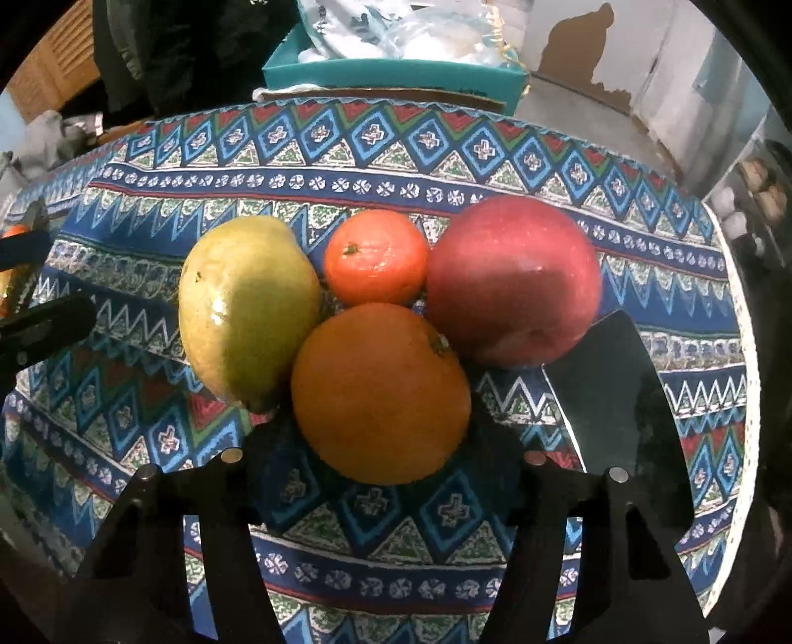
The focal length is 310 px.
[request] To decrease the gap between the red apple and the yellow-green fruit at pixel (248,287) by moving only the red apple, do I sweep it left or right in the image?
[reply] Left.
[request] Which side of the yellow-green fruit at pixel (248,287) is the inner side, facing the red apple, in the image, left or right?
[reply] Right.
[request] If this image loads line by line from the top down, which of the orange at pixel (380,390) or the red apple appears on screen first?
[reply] The red apple.
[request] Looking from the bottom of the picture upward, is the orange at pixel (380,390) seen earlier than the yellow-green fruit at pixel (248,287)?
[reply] Yes.
